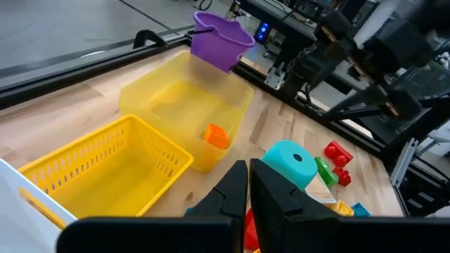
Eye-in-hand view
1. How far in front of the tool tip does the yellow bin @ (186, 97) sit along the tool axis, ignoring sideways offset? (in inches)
16.1 inches
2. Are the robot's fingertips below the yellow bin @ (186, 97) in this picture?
Yes
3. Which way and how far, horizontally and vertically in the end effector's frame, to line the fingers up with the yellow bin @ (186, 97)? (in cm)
Left: 10.2 centimetres, down: 5.3 centimetres
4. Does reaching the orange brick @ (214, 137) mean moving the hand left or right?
Left
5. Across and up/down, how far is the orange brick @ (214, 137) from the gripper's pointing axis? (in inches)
Left: 1.2 inches, down: 3.1 inches
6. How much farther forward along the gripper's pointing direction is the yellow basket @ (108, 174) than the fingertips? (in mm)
167 millimetres
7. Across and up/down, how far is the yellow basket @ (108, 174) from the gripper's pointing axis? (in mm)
Left: 169 millimetres, down: 105 millimetres
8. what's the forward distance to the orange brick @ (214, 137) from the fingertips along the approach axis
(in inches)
9.3 inches
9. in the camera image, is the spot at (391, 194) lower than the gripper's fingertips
Yes
